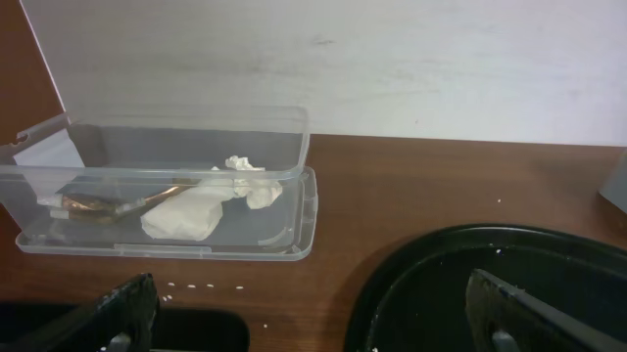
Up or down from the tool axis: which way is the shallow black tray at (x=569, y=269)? down
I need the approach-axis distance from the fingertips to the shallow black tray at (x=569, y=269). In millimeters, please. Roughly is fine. 182
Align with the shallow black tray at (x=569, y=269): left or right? right
